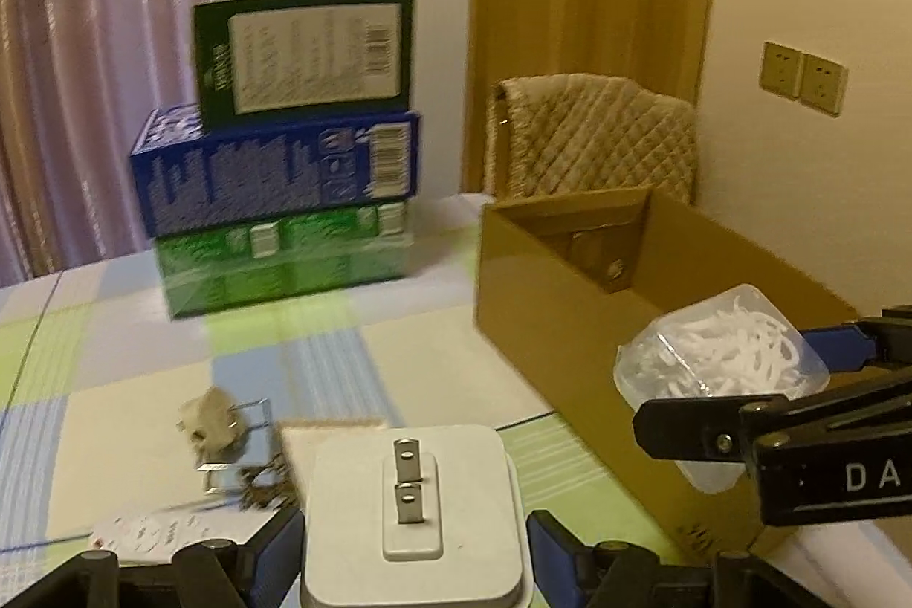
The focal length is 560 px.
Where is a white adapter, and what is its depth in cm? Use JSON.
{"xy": [415, 522], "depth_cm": 13.2}
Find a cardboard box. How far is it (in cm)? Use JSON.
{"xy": [197, 179], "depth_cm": 45.5}
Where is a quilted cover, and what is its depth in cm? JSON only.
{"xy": [580, 132], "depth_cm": 75.2}
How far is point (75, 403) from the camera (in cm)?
43.9
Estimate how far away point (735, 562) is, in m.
0.084
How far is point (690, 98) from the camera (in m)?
0.854
